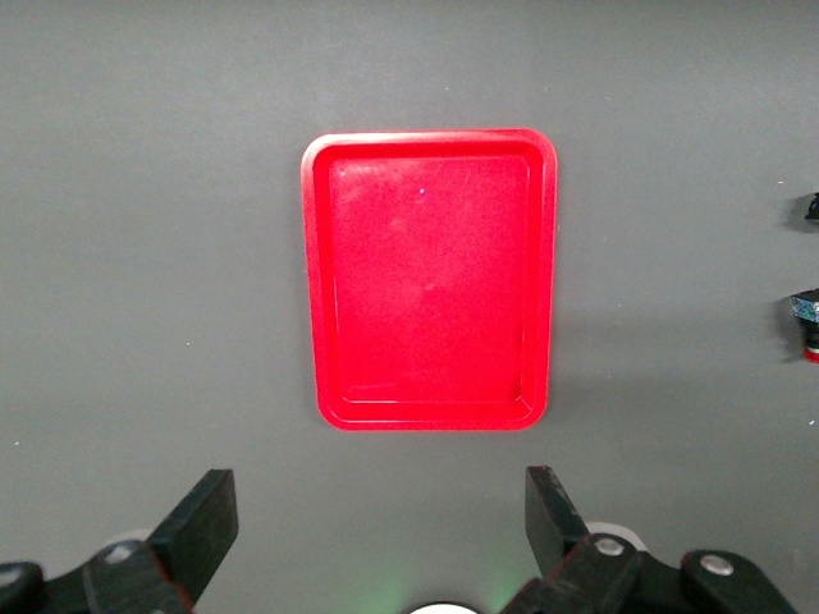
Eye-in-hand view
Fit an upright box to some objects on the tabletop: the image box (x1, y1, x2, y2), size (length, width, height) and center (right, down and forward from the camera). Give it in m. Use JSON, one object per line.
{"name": "red plastic tray", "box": [302, 129, 557, 430], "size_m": [0.328, 0.264, 0.023], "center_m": [0.023, -0.022, 0.555]}

